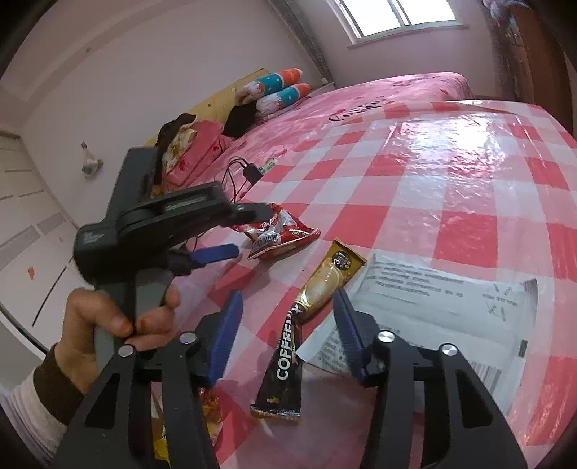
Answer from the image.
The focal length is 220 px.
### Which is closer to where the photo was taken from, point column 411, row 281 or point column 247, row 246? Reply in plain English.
From the camera's viewpoint, the closer of point column 411, row 281 and point column 247, row 246 is point column 411, row 281.

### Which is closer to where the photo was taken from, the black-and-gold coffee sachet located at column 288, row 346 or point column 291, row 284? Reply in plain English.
From the camera's viewpoint, the closer of the black-and-gold coffee sachet located at column 288, row 346 and point column 291, row 284 is the black-and-gold coffee sachet located at column 288, row 346.

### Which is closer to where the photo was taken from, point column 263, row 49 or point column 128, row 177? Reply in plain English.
From the camera's viewpoint, the closer of point column 263, row 49 and point column 128, row 177 is point column 128, row 177.

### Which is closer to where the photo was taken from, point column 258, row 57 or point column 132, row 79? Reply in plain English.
From the camera's viewpoint, the closer of point column 258, row 57 and point column 132, row 79 is point column 132, row 79.

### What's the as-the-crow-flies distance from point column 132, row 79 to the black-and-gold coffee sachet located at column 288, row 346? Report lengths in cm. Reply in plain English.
Going straight from point column 132, row 79 to the black-and-gold coffee sachet located at column 288, row 346 covers 262.7 centimeters.

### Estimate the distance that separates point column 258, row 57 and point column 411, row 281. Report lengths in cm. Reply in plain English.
The segment joining point column 258, row 57 and point column 411, row 281 has a length of 299.4 centimeters.

